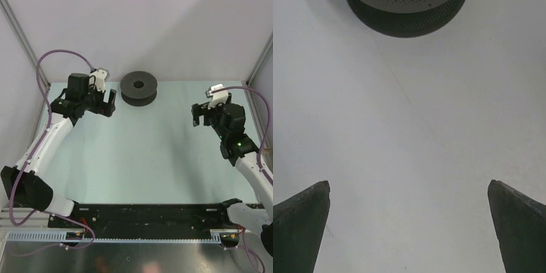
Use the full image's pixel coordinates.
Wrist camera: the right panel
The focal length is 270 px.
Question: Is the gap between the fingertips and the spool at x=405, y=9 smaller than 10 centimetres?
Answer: no

